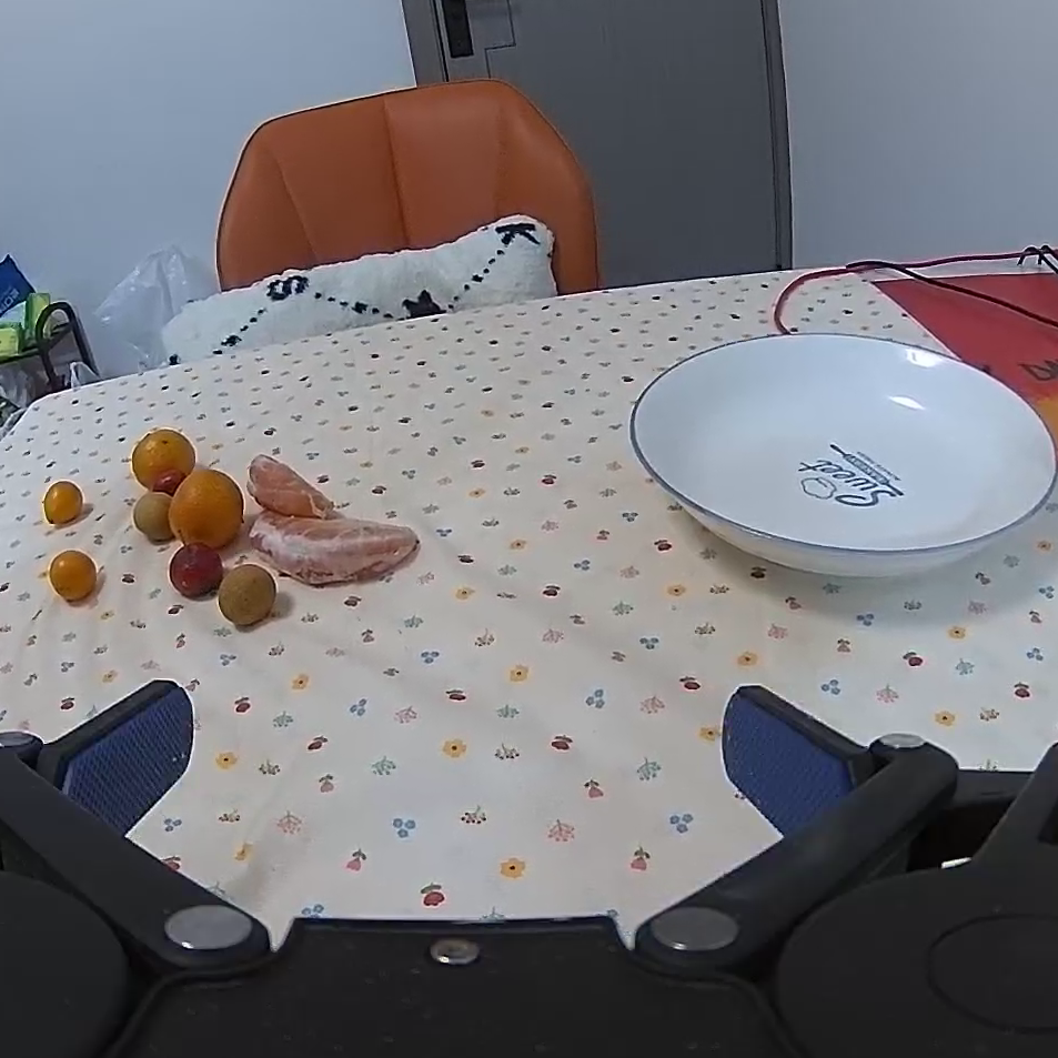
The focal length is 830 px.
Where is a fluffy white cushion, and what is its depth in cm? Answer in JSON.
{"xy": [501, 262], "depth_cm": 97.0}
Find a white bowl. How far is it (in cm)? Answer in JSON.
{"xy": [828, 453], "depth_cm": 39.6}
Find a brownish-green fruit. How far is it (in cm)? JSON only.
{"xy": [155, 507], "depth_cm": 43.1}
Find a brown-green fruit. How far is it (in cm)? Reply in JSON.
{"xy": [249, 588], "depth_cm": 35.8}
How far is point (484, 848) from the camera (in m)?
0.24
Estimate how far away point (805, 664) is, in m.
0.29
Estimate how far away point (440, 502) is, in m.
0.43
